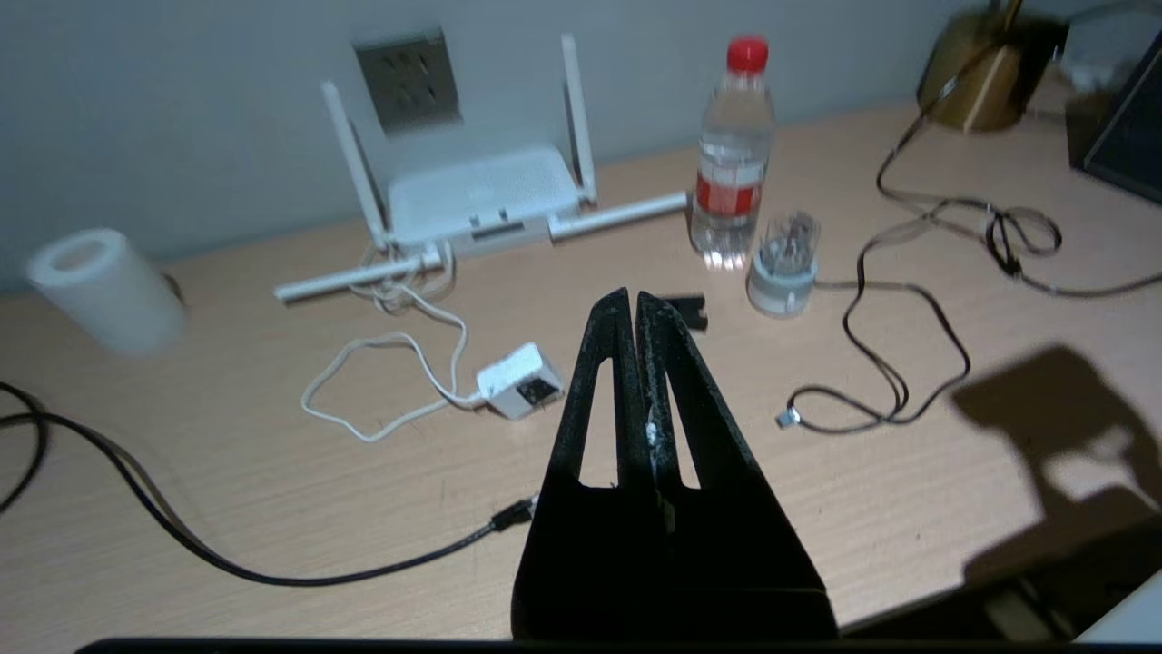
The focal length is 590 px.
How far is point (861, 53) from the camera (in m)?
0.710
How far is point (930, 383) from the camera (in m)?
0.502
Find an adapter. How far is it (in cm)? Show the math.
Location: (520, 392)
Edge pixels: (487, 404), (551, 365)
Size in the image = √((551 − 487)² + (404 − 365)²) = 75 px
Real size ≈ 6.1 cm
Distance = focal length × real size ÷ size in the image = 590 × 6.1 ÷ 75 = 48.0 cm
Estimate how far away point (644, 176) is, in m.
0.712
